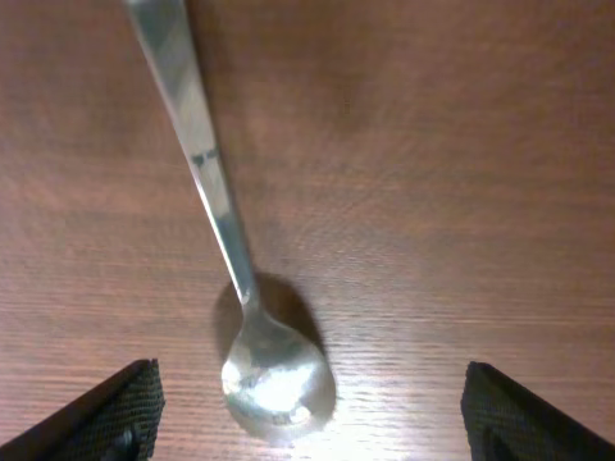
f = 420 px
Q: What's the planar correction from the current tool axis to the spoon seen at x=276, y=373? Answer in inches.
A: In the tool frame, pointing the fingers straight at the spoon seen at x=276, y=373 calls for a shift of 0.5 in left and 1.6 in down.
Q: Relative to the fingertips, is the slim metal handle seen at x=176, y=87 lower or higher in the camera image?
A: In the camera image, the slim metal handle seen at x=176, y=87 appears higher than the fingertips.
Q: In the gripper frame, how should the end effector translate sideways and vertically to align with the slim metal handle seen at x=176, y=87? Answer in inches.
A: Move the gripper 1.8 in left and 2.2 in up.
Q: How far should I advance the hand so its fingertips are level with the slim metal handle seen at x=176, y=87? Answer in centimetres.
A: The slim metal handle seen at x=176, y=87: 8.1 cm.
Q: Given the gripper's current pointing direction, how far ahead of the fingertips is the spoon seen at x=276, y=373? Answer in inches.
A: Something like 1.8 in.
